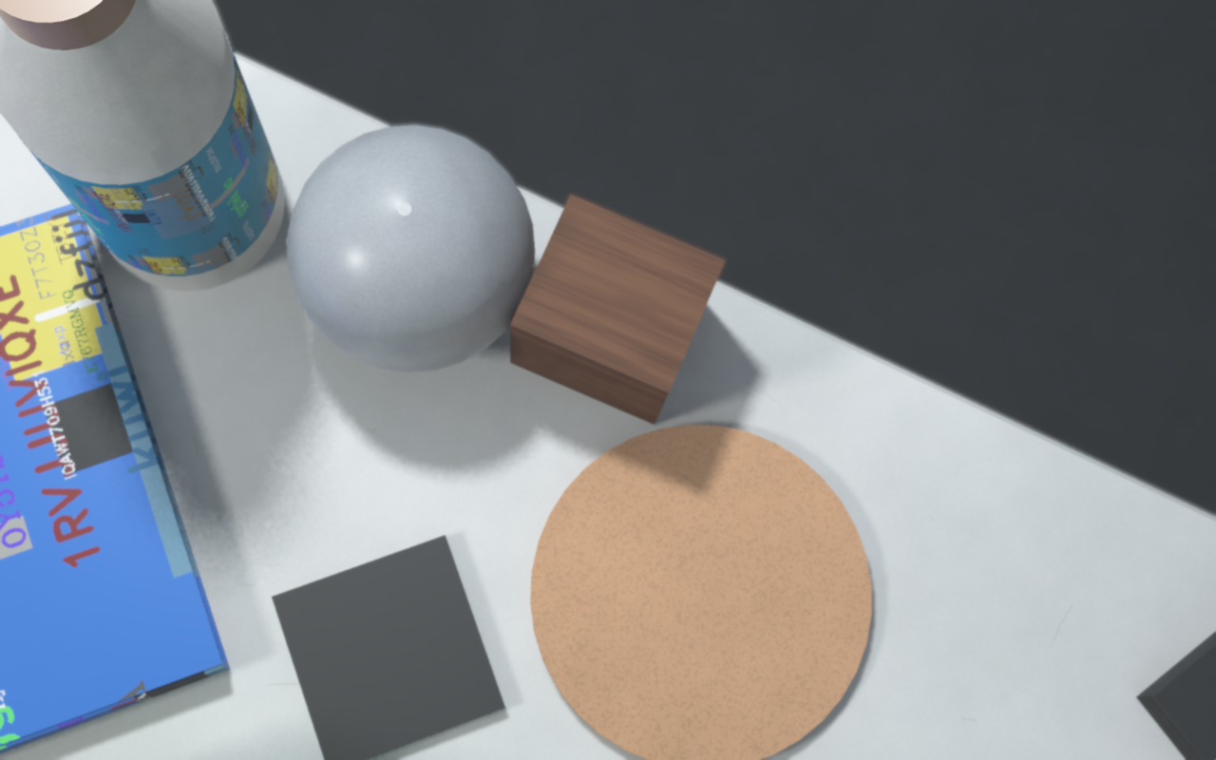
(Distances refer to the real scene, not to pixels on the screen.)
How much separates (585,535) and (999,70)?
3.030 ft

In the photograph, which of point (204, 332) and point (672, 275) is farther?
point (204, 332)

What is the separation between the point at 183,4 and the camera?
14.13 inches

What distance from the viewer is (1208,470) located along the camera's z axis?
3.959 ft

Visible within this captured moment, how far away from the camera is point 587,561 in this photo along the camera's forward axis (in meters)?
0.45

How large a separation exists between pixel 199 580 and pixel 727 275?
31.93 inches

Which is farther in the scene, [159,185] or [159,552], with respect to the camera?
[159,552]

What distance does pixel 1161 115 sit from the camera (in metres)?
1.27

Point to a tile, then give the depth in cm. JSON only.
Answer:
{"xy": [388, 653], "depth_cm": 44.0}

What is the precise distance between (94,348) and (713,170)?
83.5 cm

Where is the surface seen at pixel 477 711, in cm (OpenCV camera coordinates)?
(-3.6, 9.0, 43.8)

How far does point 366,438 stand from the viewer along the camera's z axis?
0.46 metres

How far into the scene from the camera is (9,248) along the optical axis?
1.484 ft

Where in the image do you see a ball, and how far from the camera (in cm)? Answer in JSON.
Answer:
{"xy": [410, 248], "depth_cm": 40.3}

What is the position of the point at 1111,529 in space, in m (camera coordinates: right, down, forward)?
(0.145, 0.043, 0.465)

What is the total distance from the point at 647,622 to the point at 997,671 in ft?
0.33

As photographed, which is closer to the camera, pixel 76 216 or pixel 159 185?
pixel 159 185

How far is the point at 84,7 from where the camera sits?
32.2 cm

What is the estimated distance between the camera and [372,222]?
404 mm
